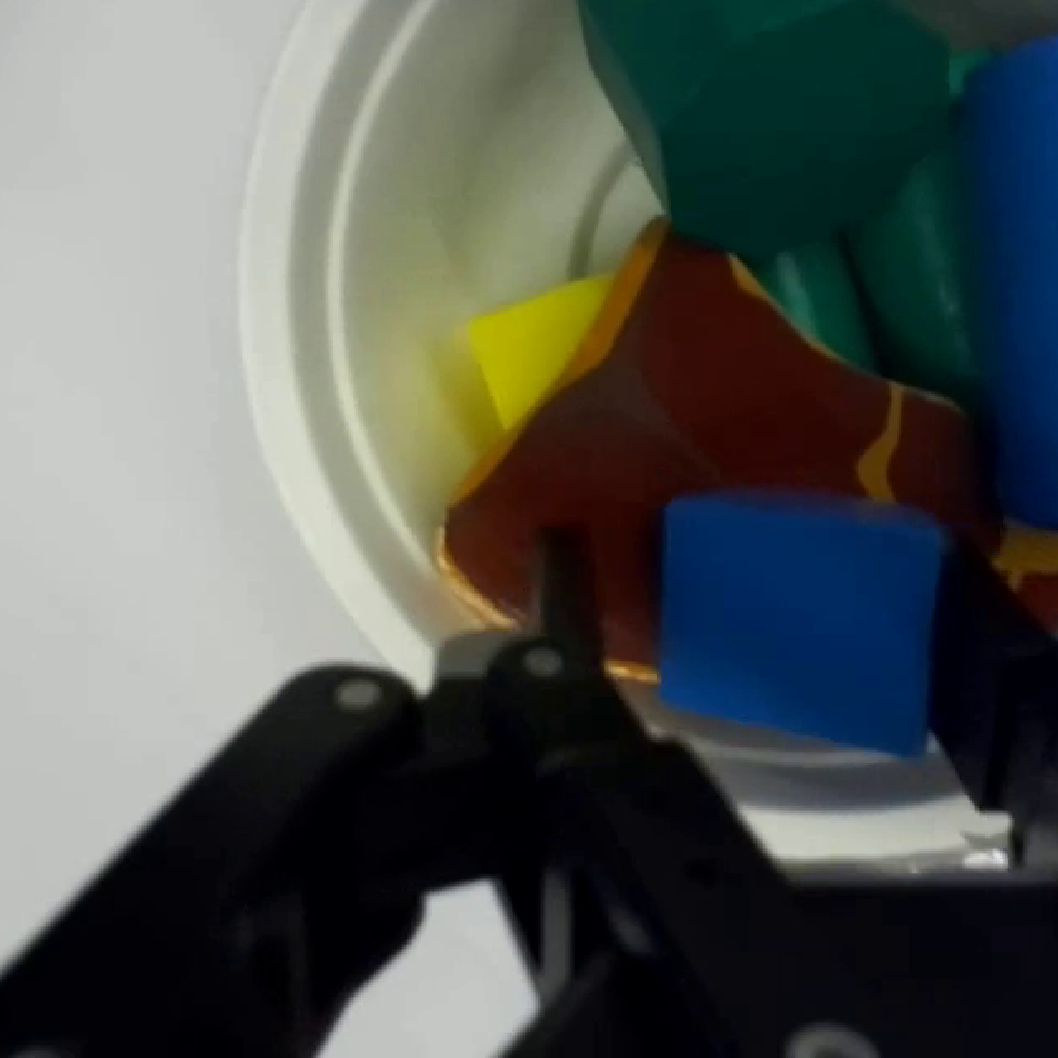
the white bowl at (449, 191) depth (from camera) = 8 inches
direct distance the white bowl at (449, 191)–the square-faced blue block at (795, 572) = 3 inches
